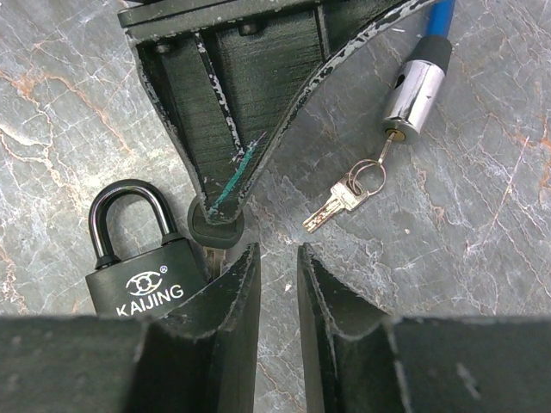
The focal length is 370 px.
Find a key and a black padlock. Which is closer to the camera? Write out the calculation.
Key: at (344, 200), depth ≈ 20.8 cm
Black padlock: at (141, 286), depth ≈ 17.3 cm
Comparison: 17.3 < 20.8
Closer: black padlock
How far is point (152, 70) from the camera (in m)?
0.125
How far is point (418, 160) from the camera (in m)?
0.218
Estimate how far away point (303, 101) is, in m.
0.130
